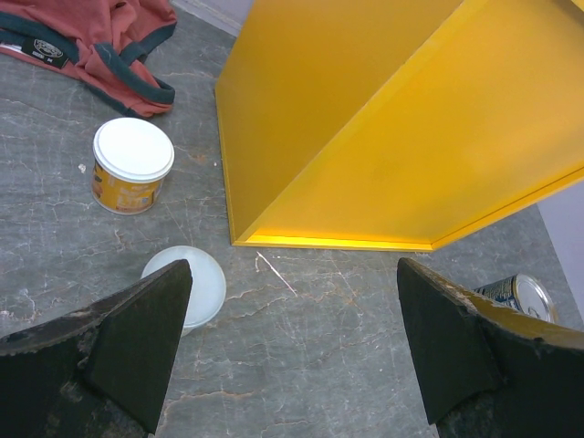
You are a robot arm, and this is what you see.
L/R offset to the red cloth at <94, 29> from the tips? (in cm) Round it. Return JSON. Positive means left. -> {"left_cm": 21}
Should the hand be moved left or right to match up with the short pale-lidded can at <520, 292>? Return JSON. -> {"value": "right"}
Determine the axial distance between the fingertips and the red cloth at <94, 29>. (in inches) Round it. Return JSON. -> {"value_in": 12}
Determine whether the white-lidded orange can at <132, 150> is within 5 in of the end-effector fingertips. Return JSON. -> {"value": false}
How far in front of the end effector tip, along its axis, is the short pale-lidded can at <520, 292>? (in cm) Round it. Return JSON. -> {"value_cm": 14}
